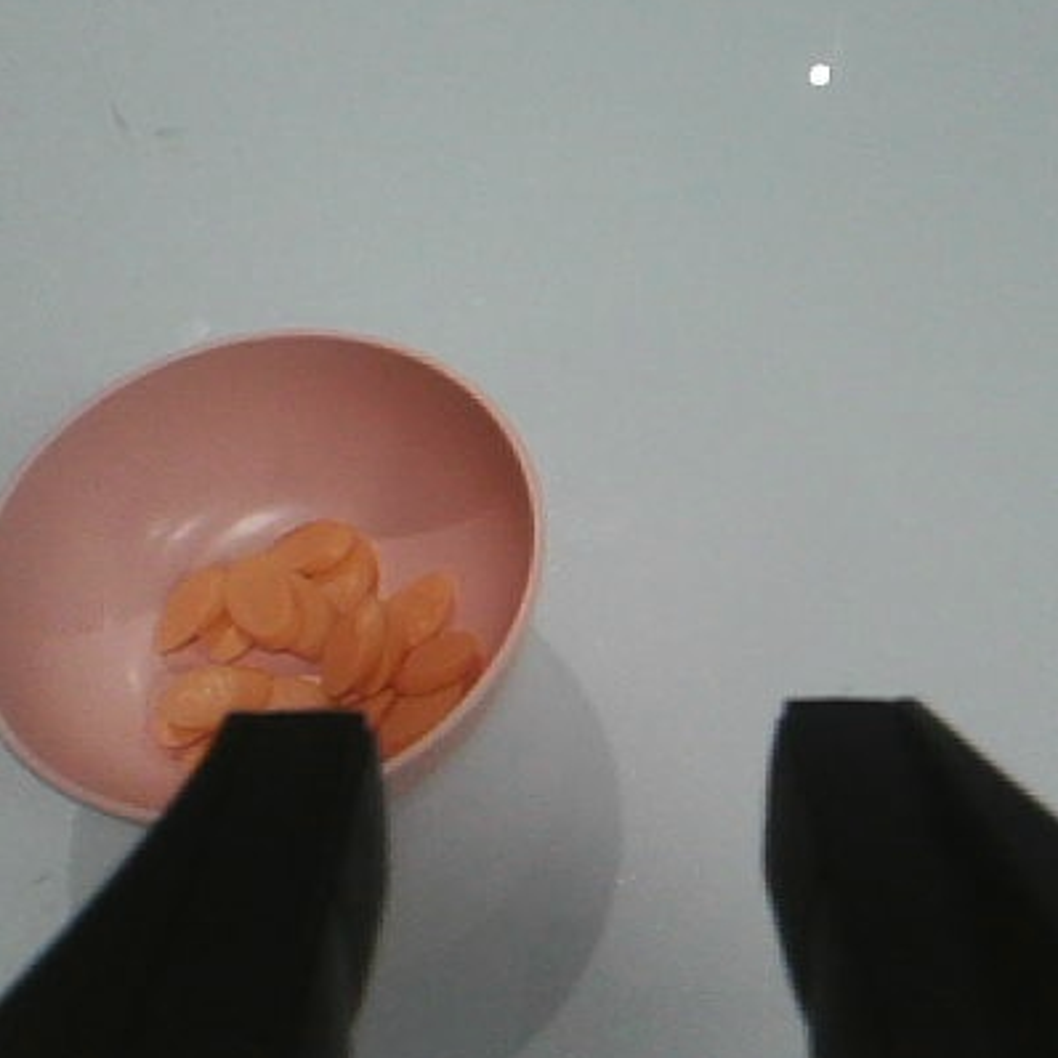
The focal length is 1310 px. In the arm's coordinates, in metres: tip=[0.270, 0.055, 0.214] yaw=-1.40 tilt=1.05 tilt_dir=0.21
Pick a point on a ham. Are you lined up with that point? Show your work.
Ham: pixel (307, 639)
Where the gripper would land, going straight down: below the picture
Gap right in the picture ≈ -0.081 m
Gap up in the picture ≈ 0.128 m
Picture right, in the arm's axes = (cos(yaw), sin(yaw)) = (cos(-1.40), sin(-1.40)) = (0.170, -0.985)
Picture up, in the arm's axes = (-sin(yaw), cos(yaw)) = (0.985, 0.170)
Move = gap right · picture right + gap up · picture up = -0.081 · (0.170, -0.985) + 0.128 · (0.985, 0.170) = (0.112, 0.102) m
New position = tip + move = (0.270, 0.055) + (0.112, 0.102) = (0.382, 0.157) m
Length of the move = √(0.112² + 0.102²) = 0.151 m
Lined up (within 0.02 m)? 0.151 ≥ 0.02, so no
